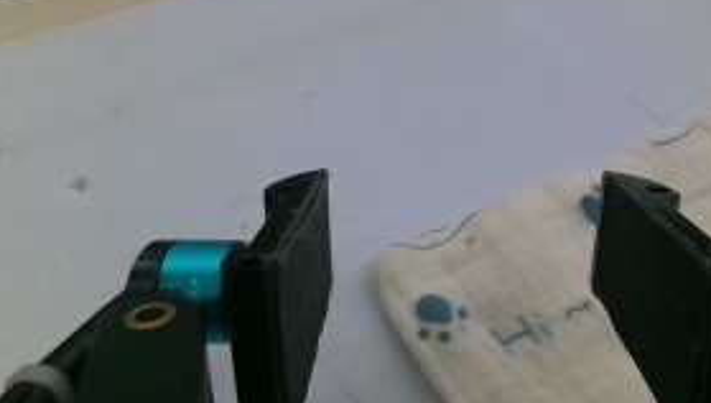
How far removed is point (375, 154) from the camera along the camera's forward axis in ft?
0.632

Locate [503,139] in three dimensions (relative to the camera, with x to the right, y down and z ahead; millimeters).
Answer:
(53, -22, 195)

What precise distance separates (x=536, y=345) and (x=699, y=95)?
0.132 metres

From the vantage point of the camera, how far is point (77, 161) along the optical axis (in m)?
0.196

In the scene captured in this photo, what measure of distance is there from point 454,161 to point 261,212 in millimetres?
67

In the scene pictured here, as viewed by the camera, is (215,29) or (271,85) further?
(215,29)

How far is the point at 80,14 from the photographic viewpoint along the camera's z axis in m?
0.252

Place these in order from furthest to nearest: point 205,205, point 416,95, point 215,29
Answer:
point 215,29, point 416,95, point 205,205

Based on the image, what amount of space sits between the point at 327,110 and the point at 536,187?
0.266 ft

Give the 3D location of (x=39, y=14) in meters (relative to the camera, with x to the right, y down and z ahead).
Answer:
(-0.138, -0.082, 0.254)

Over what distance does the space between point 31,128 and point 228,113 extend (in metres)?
0.069

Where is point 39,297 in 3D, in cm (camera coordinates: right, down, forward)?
(-8.8, 2.7, 16.5)

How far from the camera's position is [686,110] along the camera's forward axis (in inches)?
7.87

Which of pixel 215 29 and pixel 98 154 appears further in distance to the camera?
pixel 215 29

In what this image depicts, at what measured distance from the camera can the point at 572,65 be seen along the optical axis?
0.218 meters

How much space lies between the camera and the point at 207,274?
0.079 meters

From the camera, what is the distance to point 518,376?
14.3 centimetres

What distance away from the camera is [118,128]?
206 mm

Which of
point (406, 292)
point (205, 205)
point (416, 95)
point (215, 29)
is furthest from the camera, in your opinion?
point (215, 29)

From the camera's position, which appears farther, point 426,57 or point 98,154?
point 426,57

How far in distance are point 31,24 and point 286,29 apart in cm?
11.0

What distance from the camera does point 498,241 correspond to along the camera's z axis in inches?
6.63

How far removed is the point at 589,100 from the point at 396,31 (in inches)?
3.38
